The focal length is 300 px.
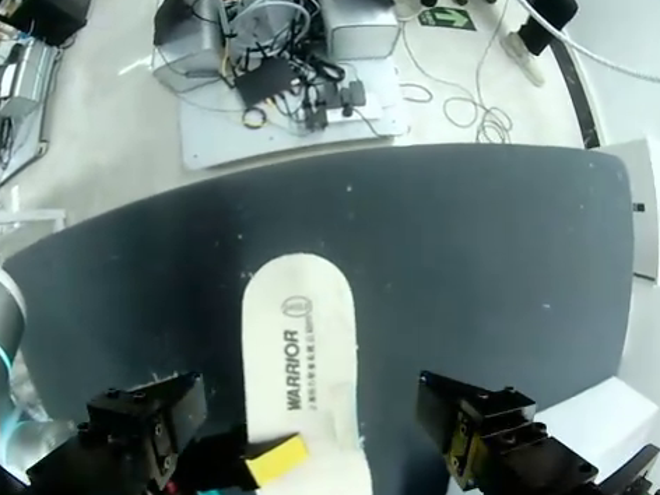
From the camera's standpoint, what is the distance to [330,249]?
1.006 feet

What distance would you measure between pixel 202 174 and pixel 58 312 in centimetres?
77.0

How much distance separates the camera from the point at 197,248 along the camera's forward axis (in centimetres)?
30.5

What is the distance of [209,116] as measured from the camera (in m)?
0.922

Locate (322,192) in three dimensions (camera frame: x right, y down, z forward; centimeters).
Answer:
(-0.7, -5.7, 30.2)

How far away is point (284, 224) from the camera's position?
0.304 meters

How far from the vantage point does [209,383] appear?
0.318m

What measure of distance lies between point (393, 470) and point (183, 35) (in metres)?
1.194

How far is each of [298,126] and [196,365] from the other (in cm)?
82.3

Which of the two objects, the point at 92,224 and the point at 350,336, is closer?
the point at 350,336

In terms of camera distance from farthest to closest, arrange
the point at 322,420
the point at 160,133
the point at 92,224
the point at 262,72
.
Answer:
the point at 160,133 → the point at 262,72 → the point at 92,224 → the point at 322,420

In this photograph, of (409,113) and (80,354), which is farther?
(409,113)

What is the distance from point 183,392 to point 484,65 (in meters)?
1.461

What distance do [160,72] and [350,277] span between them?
2.991 ft

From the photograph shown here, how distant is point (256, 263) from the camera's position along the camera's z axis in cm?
30.7

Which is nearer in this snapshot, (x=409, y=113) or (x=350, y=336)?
(x=350, y=336)

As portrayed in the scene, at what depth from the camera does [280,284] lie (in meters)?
0.163

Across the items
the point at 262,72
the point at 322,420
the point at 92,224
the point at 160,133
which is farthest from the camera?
the point at 160,133

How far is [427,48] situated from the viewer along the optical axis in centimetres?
98.3

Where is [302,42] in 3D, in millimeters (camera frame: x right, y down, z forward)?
(-79, -723, 853)

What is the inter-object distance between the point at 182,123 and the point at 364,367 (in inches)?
40.49

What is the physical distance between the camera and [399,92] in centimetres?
92.2

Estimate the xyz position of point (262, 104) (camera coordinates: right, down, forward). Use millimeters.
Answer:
(-224, -501, 920)
